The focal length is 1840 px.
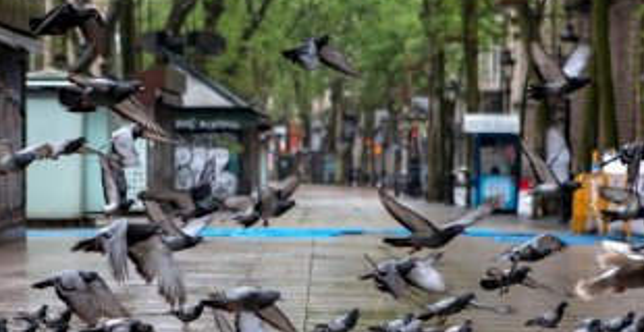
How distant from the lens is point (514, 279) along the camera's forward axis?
41.9ft

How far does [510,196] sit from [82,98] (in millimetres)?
38330

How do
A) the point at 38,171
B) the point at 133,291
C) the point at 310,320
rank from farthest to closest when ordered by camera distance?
1. the point at 38,171
2. the point at 133,291
3. the point at 310,320

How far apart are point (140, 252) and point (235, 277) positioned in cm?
1081

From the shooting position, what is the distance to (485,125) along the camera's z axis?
159 ft

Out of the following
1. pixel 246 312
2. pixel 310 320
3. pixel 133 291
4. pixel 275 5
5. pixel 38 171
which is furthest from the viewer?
pixel 275 5

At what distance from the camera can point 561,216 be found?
4122cm

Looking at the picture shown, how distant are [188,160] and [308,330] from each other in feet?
121

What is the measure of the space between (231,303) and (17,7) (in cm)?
1797

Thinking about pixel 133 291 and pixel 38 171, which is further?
pixel 38 171

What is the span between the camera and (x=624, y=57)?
200ft

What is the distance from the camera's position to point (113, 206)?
39.8ft

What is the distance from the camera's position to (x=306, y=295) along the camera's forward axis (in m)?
18.3

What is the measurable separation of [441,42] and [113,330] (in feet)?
169

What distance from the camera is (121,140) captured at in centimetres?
1316

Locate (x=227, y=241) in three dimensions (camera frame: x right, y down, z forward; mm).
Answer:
(-1590, 1275, 30874)

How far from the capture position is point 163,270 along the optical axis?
1046 cm

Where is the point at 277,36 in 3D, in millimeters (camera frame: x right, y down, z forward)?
(-1789, -5197, 73527)

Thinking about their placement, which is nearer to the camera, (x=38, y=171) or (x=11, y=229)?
(x=11, y=229)

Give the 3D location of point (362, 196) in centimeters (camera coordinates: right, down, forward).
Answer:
(153, 114, 6993)

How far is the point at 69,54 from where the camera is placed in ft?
179

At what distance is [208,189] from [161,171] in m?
30.5
